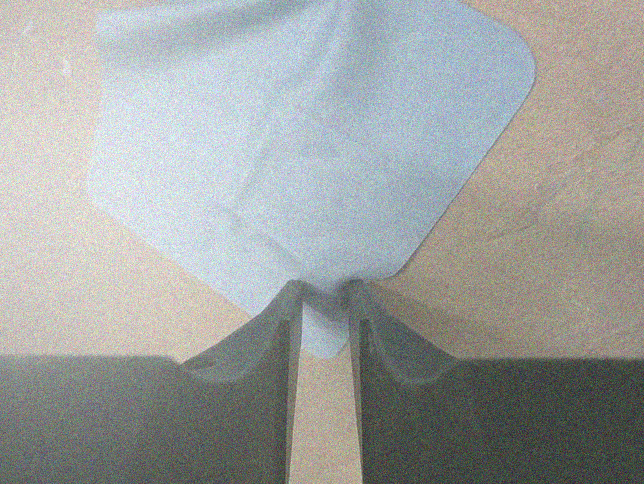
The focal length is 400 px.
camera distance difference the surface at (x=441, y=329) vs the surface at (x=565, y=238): 2.4 cm
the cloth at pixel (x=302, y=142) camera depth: 13.9 cm
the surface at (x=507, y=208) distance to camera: 12.5 cm
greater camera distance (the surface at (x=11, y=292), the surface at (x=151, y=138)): the surface at (x=11, y=292)
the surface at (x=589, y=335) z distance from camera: 13.0 cm
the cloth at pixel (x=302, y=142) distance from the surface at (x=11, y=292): 20.5 cm
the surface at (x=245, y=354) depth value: 8.1 cm
